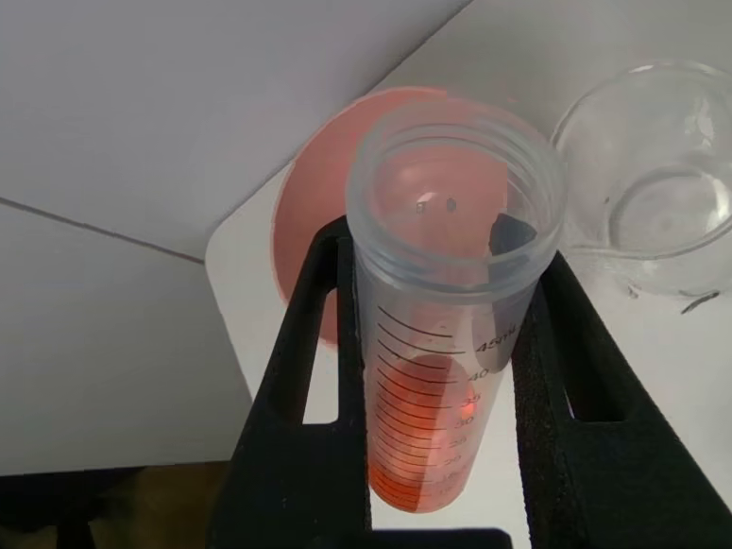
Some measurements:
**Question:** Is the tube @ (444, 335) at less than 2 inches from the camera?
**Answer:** no

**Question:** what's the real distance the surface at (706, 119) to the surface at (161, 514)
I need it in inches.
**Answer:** 61.7 inches

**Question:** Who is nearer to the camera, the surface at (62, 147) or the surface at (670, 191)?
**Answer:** the surface at (670, 191)

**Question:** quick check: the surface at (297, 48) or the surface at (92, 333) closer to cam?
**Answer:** the surface at (297, 48)

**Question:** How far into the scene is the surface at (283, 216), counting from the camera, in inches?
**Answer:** 14.6 inches

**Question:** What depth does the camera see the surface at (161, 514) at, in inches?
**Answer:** 60.1 inches

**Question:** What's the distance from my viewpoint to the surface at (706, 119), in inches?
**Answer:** 10.4 inches

